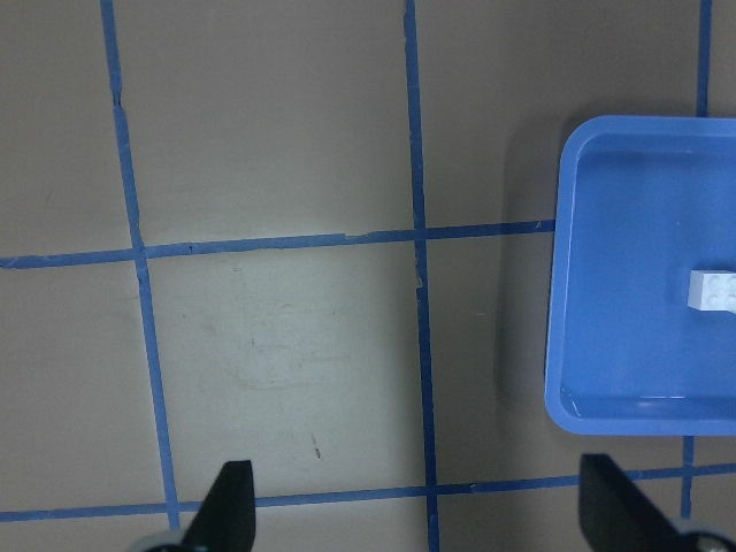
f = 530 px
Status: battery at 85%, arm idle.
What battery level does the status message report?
85%
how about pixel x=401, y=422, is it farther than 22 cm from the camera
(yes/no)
Yes
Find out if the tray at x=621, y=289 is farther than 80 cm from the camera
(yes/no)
No
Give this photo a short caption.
Blue tray with a white block on a taped surface
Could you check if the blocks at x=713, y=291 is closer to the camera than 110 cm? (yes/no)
Yes
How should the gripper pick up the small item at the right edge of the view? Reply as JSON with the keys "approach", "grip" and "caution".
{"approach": "move right until the whole item is in view, then come down from above", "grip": "close gently on two opposite sides", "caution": "avoid hitting the raised rim around it"}
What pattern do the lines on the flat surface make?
A grid of blue lines
